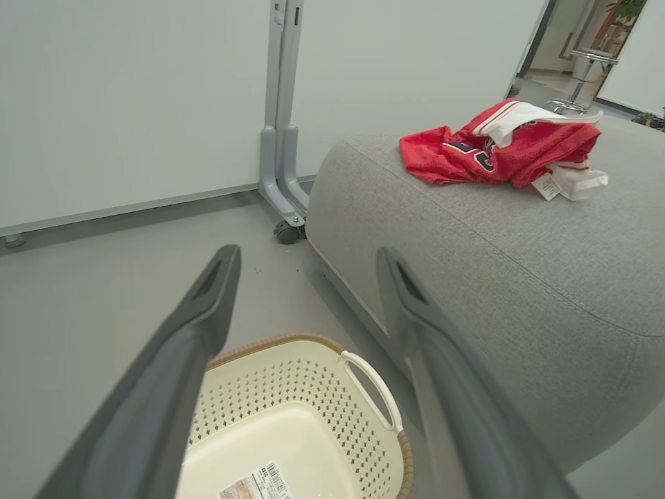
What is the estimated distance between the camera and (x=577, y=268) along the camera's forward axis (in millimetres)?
378

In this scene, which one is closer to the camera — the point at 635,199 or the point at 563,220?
the point at 563,220

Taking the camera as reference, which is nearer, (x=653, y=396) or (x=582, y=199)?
(x=653, y=396)

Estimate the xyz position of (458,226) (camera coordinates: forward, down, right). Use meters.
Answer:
(0.438, -0.029, 0.156)

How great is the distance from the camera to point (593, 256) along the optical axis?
389 millimetres

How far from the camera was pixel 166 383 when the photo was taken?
0.064 meters

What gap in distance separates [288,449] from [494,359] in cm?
30.8

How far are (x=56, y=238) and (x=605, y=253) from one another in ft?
3.231

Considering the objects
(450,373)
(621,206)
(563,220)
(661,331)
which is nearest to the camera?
(450,373)

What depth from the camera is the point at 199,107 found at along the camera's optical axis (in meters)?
0.707

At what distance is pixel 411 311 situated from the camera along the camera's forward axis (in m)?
0.086

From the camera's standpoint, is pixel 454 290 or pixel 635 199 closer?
pixel 454 290

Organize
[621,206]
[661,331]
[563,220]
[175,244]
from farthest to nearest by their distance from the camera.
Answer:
[175,244], [621,206], [563,220], [661,331]

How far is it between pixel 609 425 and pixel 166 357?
0.458 meters

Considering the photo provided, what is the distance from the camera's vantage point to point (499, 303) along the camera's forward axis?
0.393 metres

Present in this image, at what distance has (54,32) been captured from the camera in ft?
1.607

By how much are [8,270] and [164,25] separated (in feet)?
1.908

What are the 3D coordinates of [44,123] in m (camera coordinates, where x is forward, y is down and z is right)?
(0.554, -0.229, -0.522)

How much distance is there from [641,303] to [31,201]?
95.3cm

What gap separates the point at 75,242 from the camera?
28.27 inches

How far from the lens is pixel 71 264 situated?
2.200 feet

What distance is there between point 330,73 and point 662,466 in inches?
40.27

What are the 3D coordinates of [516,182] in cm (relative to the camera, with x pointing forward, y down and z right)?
(45.1, -8.5, 23.2)
